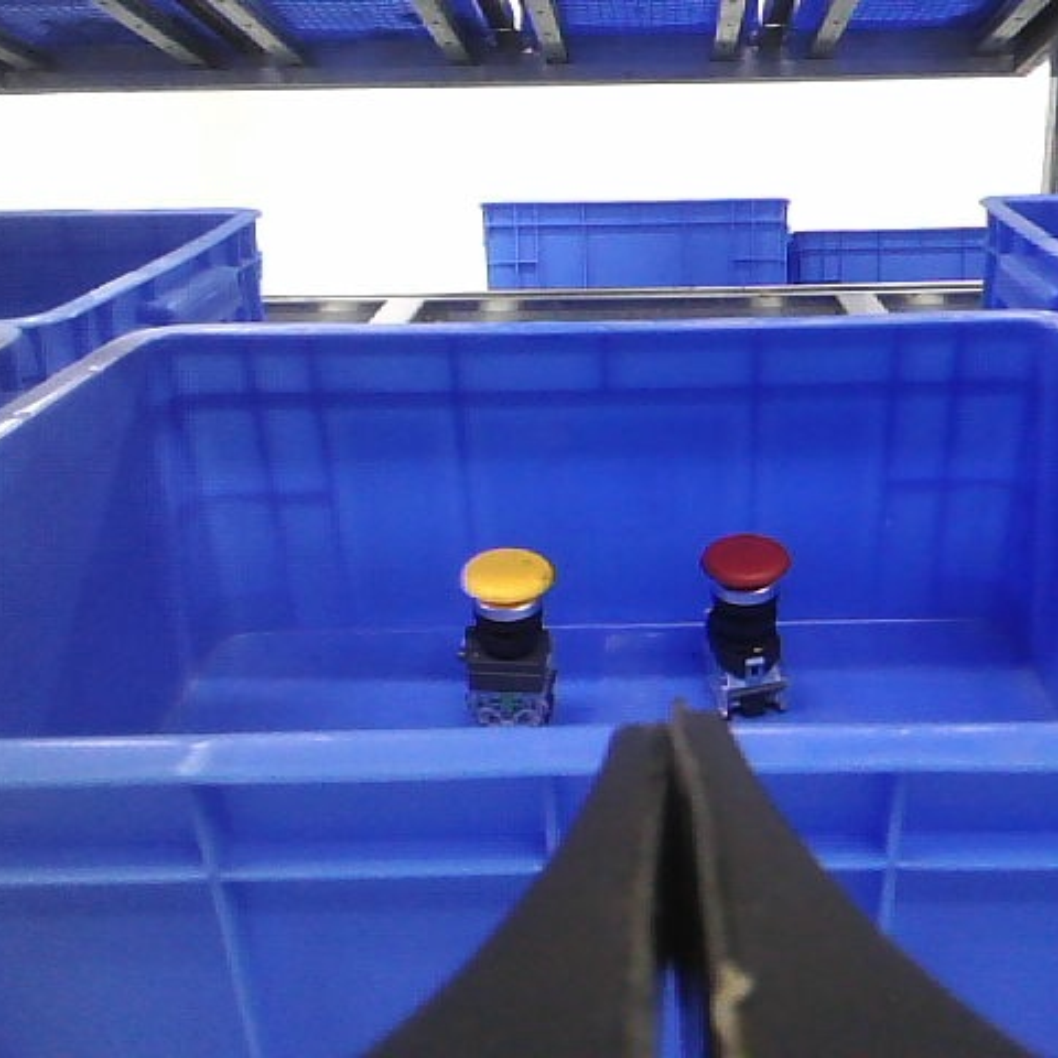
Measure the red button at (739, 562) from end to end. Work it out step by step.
Real size: about 3.8 cm
Edges: (702, 562), (790, 562)
Size in the image = 790 - 702 = 88 px
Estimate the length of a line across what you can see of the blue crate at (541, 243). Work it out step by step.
Real size: about 42.5 cm
Edges: (486, 246), (788, 241)
Size in the image = sqrt((788 - 486)^2 + (246 - 241)^2) = 302 px
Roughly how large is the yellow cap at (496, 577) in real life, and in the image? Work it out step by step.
Real size: about 3.8 cm
Edges: (461, 577), (554, 577)
Size in the image = 554 - 461 = 93 px
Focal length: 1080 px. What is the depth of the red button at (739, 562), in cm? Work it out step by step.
Depth = focal length * real size / size in the image = 1080 * 3.8 / 88 = 46.6 cm
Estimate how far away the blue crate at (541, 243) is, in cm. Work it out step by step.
Depth = focal length * real size / size in the image = 1080 * 42.5 / 302 = 152.0 cm
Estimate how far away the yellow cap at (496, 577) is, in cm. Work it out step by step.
Depth = focal length * real size / size in the image = 1080 * 3.8 / 93 = 44.1 cm
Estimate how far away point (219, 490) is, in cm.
52.3
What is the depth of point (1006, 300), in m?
0.726
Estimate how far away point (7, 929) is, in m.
0.229
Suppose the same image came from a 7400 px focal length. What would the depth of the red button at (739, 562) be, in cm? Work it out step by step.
Depth = focal length * real size / size in the image = 7400 * 3.8 / 88 = 319.5 cm
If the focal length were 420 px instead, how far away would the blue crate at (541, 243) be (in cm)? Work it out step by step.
Depth = focal length * real size / size in the image = 420 * 42.5 / 302 = 59.1 cm
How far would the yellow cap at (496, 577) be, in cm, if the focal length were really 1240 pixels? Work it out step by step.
Depth = focal length * real size / size in the image = 1240 * 3.8 / 93 = 50.7 cm
